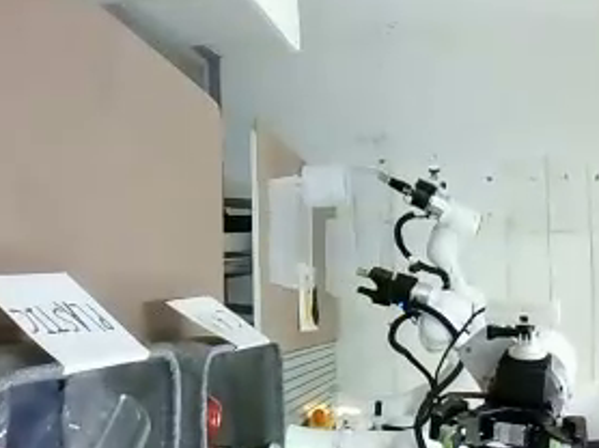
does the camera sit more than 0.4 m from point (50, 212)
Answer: Yes.
